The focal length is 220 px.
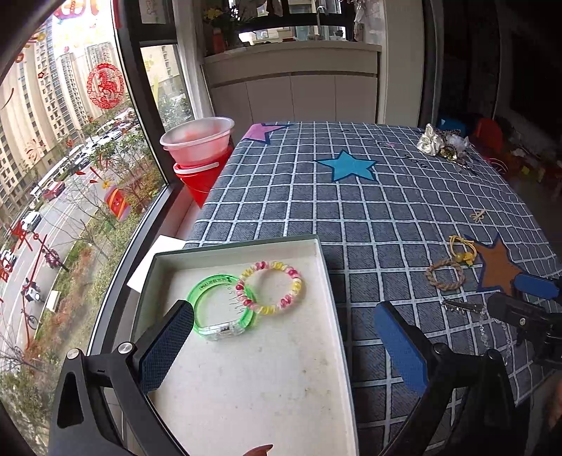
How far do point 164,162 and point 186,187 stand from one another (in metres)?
0.230

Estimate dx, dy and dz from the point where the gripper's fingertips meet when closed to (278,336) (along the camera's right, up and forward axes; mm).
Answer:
(-5, -60, 66)

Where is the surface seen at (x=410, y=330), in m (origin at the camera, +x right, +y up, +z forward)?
(0.053, -0.038, 0.074)

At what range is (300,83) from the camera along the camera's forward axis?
3.650ft

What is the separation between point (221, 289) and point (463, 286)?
303mm

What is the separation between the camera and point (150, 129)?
2.920ft

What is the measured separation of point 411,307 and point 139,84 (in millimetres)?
1304

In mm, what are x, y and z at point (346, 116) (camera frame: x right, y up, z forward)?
(428, 844, 1265)

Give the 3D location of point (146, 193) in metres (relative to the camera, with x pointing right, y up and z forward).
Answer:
(-0.730, 0.247, 0.973)

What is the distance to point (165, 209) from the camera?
103.9cm

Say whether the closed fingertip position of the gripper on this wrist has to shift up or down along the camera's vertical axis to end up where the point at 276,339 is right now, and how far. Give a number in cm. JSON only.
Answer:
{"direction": "down", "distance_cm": 6.2}

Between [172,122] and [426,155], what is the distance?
1.335 meters

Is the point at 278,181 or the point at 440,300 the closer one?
the point at 440,300

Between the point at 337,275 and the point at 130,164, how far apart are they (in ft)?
3.537

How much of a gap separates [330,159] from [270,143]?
0.161 metres

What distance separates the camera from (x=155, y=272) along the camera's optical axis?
23.4 cm

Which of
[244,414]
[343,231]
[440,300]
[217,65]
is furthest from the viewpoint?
[217,65]

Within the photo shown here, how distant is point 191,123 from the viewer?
40.94 inches

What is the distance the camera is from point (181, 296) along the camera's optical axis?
23.5 centimetres

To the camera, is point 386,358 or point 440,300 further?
point 440,300

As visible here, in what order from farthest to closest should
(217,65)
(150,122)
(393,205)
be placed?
(217,65) > (150,122) > (393,205)

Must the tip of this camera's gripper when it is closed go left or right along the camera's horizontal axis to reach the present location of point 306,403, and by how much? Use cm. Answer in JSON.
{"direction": "right", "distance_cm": 2.0}

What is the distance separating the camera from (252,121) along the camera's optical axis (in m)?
1.338

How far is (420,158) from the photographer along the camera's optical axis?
0.408 metres

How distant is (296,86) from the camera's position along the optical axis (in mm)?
1133

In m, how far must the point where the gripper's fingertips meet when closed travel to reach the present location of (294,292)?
0.089
